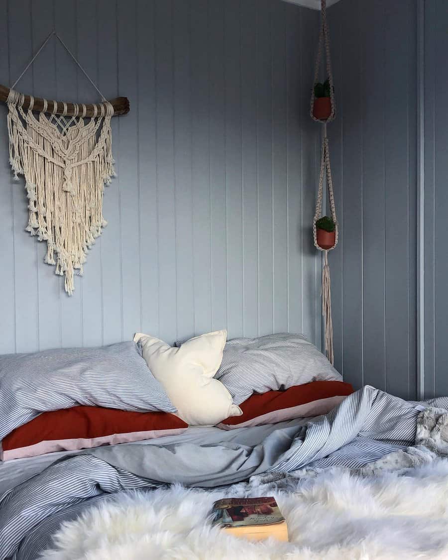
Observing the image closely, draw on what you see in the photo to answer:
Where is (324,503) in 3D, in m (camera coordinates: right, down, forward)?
(0.23, 0.51, 1.28)

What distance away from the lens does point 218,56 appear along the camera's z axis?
9.44ft

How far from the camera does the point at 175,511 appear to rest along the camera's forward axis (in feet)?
3.96

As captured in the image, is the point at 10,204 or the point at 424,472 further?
the point at 10,204

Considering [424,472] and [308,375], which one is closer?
[424,472]

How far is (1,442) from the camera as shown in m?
1.83

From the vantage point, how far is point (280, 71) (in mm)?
3074

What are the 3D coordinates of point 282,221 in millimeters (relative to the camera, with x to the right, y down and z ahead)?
(325, -324, 3084)

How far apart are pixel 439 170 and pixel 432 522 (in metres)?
1.77

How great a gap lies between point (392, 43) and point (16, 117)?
1837 millimetres

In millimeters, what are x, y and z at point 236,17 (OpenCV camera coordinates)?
(64, -1388, 2932)

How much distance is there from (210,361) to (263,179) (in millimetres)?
1133

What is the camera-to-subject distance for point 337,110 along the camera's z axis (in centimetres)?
308

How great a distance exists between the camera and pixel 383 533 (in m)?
1.09

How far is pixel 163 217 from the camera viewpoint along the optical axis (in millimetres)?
2699

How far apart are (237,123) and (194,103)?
0.87 ft

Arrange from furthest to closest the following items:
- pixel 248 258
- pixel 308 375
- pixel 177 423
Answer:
pixel 248 258 > pixel 308 375 > pixel 177 423

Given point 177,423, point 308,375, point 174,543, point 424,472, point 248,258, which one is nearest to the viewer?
point 174,543

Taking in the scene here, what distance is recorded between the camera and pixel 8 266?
2326mm

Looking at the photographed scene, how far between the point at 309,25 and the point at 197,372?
6.96 ft

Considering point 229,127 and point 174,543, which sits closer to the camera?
point 174,543

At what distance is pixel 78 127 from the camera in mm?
2443

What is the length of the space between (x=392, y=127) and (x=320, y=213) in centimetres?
60
